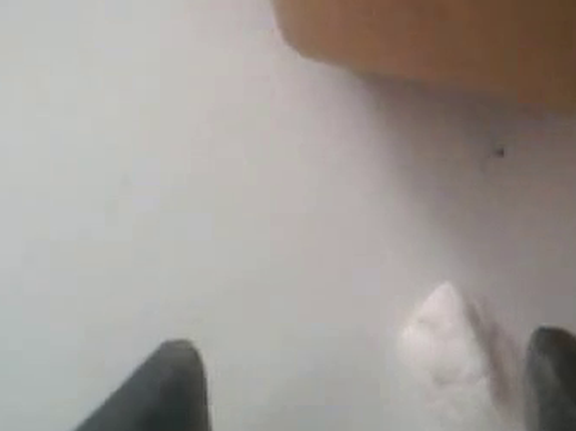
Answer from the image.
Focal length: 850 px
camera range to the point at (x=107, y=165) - 15.6 centimeters
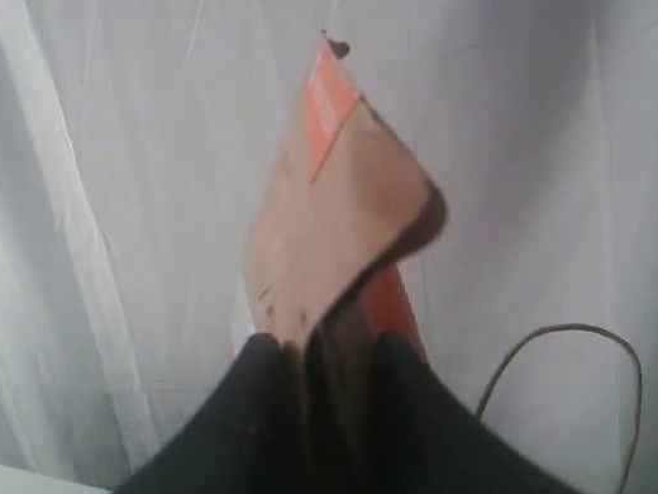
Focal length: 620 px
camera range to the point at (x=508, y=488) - 6.9 centimeters
